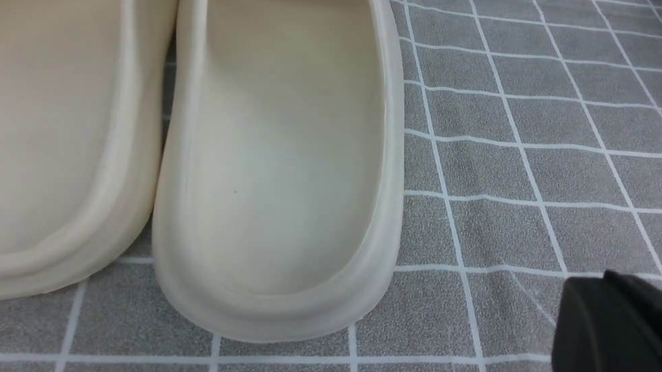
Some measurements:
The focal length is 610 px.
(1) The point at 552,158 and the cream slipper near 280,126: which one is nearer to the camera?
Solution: cream slipper near 280,126
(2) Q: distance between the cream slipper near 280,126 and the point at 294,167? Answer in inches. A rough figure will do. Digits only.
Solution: 1
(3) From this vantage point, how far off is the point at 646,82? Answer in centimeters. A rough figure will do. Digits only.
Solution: 36
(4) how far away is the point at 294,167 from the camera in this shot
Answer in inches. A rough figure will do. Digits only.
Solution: 10
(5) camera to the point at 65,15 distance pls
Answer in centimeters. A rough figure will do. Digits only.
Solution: 29
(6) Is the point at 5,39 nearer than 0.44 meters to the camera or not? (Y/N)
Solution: Y
